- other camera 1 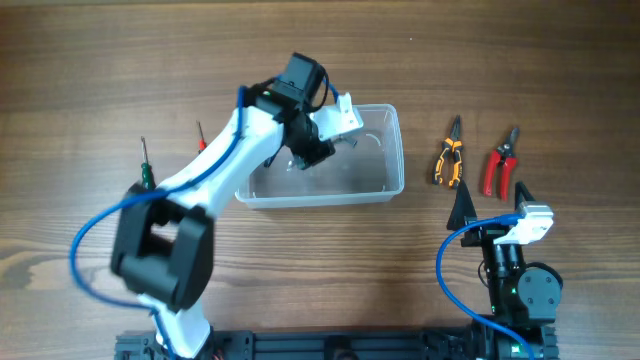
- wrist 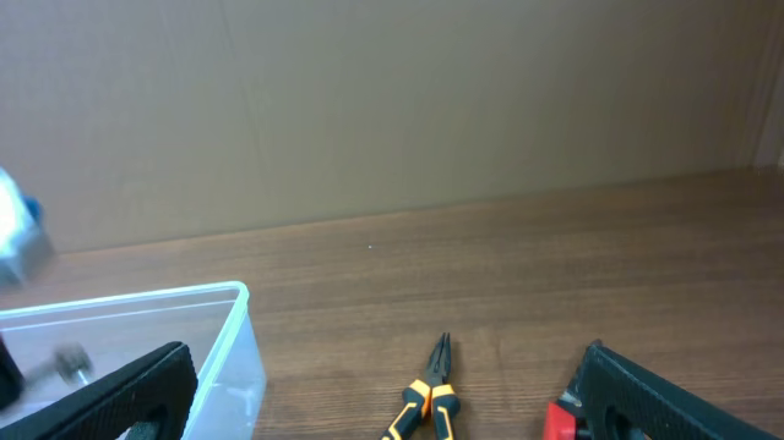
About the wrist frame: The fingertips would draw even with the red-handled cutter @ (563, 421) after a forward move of 0.111 m.
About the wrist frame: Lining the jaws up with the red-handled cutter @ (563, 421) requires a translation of 0.115 m to the right and 0.159 m down.
